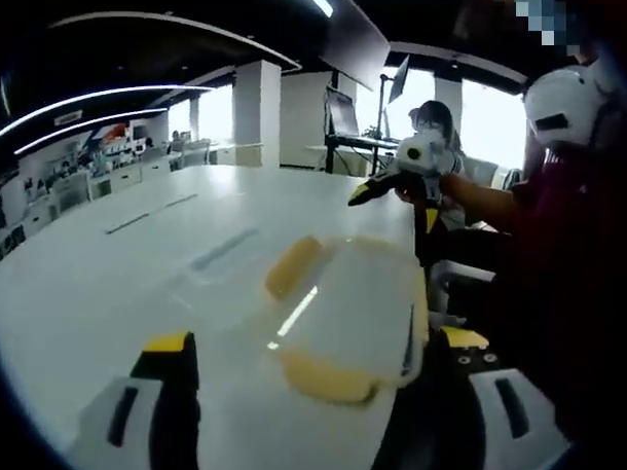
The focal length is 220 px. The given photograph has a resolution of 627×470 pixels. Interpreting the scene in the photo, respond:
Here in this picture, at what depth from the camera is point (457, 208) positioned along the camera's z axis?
3.179 ft

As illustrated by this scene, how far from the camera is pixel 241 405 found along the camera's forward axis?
0.111m

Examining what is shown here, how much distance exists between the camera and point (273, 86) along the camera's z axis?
378.0cm

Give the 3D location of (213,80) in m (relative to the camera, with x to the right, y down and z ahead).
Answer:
(-2.756, -4.247, 4.365)

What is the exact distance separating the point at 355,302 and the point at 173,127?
7.821 meters

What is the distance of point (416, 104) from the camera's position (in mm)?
3568

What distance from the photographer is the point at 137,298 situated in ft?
0.617

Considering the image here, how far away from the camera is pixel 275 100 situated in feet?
13.028

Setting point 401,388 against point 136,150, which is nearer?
point 401,388

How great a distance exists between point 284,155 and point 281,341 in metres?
5.401

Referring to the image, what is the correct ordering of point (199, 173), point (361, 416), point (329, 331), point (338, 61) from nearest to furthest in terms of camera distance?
point (361, 416)
point (329, 331)
point (338, 61)
point (199, 173)

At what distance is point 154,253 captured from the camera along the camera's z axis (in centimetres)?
27.8

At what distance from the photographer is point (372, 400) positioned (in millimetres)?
118

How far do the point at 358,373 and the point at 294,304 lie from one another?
96 mm

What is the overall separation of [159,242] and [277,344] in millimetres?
291

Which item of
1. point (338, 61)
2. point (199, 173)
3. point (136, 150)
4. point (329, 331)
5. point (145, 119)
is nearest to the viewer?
point (329, 331)

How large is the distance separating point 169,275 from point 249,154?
170.82 inches

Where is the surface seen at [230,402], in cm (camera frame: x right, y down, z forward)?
(-5.9, 12.0, 11.2)

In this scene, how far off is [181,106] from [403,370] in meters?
7.823

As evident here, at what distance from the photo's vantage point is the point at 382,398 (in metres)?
0.119

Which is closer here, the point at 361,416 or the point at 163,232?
the point at 361,416

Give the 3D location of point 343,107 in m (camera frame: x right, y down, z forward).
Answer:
(0.151, -0.629, 0.931)

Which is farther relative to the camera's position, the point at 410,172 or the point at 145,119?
the point at 145,119
